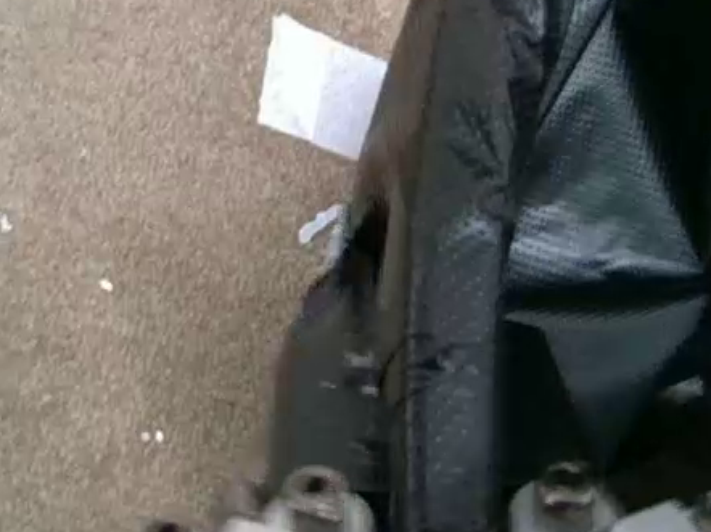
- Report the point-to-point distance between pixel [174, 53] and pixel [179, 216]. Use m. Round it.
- approx. 0.07m
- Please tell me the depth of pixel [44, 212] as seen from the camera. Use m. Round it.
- approx. 0.36m
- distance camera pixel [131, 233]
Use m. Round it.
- approx. 0.37m
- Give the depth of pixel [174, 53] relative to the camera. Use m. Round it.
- approx. 0.40m
